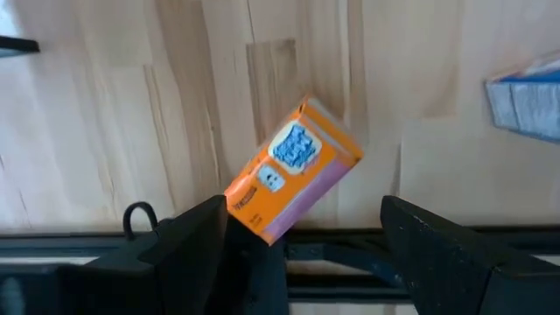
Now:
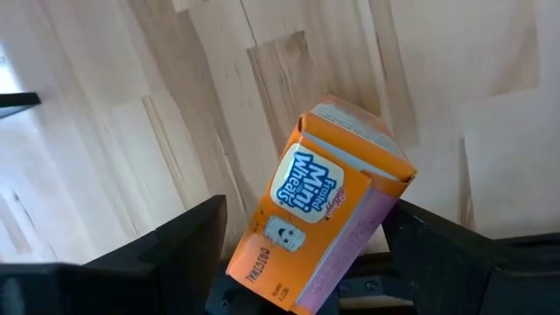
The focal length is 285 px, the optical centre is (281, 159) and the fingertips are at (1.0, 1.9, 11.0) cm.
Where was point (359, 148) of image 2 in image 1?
[335, 131]
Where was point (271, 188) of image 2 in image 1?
[269, 146]
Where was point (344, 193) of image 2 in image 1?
[318, 159]
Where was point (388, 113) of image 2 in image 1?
[349, 116]
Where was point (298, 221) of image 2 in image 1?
[283, 172]
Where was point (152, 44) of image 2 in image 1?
[163, 20]
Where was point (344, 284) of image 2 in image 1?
[292, 249]
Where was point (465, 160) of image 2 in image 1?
[399, 163]
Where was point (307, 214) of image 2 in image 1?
[290, 168]
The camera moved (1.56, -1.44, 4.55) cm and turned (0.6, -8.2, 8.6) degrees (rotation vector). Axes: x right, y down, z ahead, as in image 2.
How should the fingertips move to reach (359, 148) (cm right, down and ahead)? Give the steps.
In image 1: (335, 131)
Lens distortion: small
Without the rotation = (335, 131) rotated by (-0.6, 8.2, -8.6) degrees = (374, 122)
Parallax in y = 122 - 148 = -26 px
Pixels from centre = 122 - 159 = -37 px
Depth = (focal length * move down - pixels from centre * move ahead) / parallax = (285 * (-1.44) - (-37) * 4.55) / (-26) = (-410.4 - (-168.35)) / (-26) = -242.05 / (-26) = 9.3 cm
Right of the camera = (x - centre x) * depth / focal length = (359 - 281) * 9.3 / 285 = 2.5 cm
Down from the camera = (y - centre y) * depth / focal length = (148 - 159) * 9.3 / 285 = -0.4 cm
From the fingertips = (right, down, depth) - fingertips = (2.5, -0.4, 9.3) - (1.0, 1.9, 11.0) = (1.5, -2.3, -1.7) cm
Would the fingertips close on that exact spot? no
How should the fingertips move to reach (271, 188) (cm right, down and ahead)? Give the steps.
In image 1: (269, 146)
Lens distortion: small
Without the rotation = (269, 146) rotated by (-0.6, 8.2, -8.6) degrees = (308, 148)
Parallax in y = 148 - 188 = -40 px
Pixels from centre = 148 - 159 = -11 px
Depth = (focal length * move down - pixels from centre * move ahead) / parallax = (285 * (-1.44) - (-11) * 4.55) / (-40) = (-410.4 - (-50.05)) / (-40) = -360.35 / (-40) = 9.0 cm
Right of the camera = (x - centre x) * depth / focal length = (271 - 281) * 9.0 / 285 = -0.3 cm
Down from the camera = (y - centre y) * depth / focal length = (188 - 159) * 9.0 / 285 = 0.9 cm
From the fingertips = (right, down, depth) - fingertips = (-0.3, 0.9, 9.0) - (1.0, 1.9, 11.0) = (-1.3, -1.0, -2.0) cm
Would the fingertips close on that exact spot? maybe
